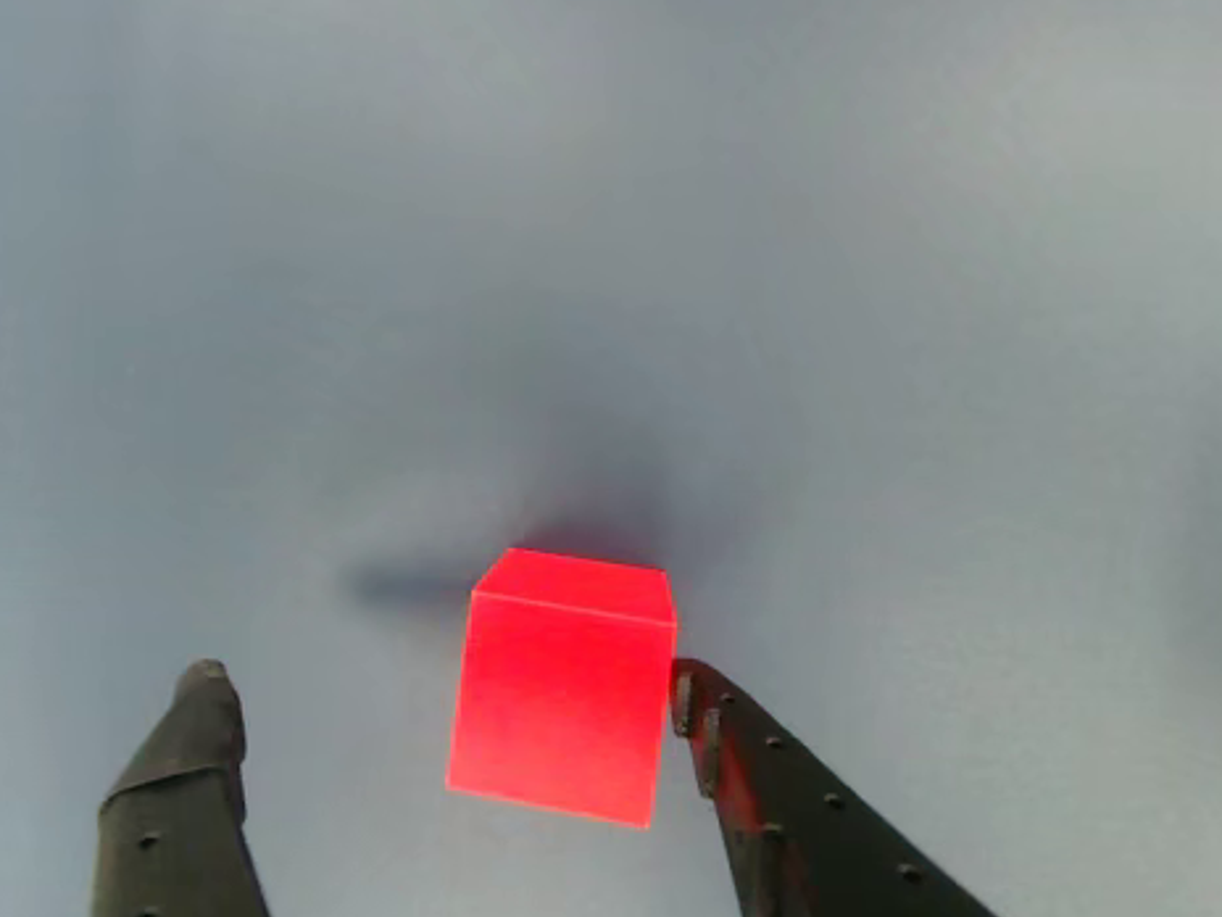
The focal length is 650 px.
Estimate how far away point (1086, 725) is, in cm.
15.5
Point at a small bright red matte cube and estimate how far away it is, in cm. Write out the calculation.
Pixel: (570, 633)
Opposite edges: (461, 671), (665, 700)
Apparent size = √((665 − 461)² + (700 − 671)²) = 206 px
Real size ≈ 3.7 cm
Depth = focal length × real size ÷ apparent size = 650 × 3.7 ÷ 206 = 11.7 cm
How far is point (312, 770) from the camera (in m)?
0.174
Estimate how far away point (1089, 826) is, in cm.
15.8
